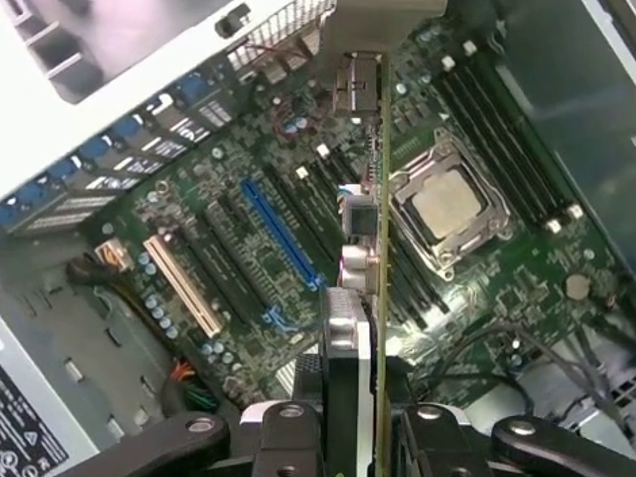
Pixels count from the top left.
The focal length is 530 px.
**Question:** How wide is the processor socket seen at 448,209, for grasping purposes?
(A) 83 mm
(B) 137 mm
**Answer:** (A)

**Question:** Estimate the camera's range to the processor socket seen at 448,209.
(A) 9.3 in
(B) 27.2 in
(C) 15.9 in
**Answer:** (C)

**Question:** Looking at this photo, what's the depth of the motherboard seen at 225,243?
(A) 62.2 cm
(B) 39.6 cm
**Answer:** (B)

